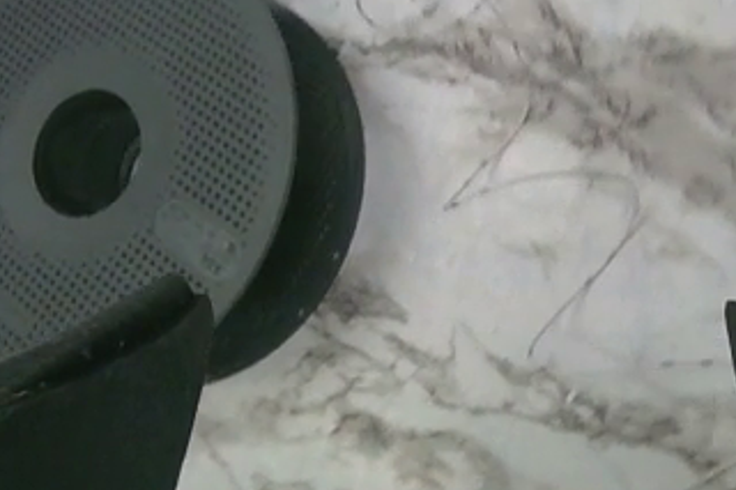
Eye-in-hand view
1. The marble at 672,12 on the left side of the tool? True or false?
False.
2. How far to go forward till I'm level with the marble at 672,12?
Projected onto the approach axis, the distance from the fingertips to the marble at 672,12 comes to 22.5 cm.
